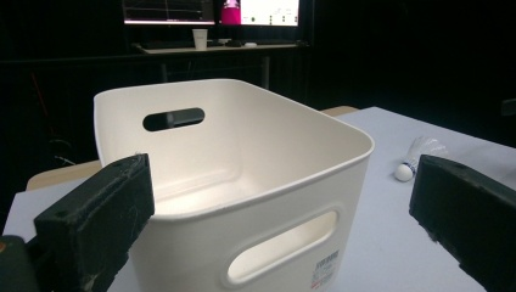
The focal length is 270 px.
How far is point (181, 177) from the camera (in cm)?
38.5
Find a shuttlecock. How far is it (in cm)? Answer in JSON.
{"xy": [425, 145], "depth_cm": 42.3}
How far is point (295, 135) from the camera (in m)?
0.283
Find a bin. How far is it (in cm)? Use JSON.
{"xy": [258, 161], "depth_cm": 36.0}
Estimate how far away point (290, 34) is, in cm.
181.5
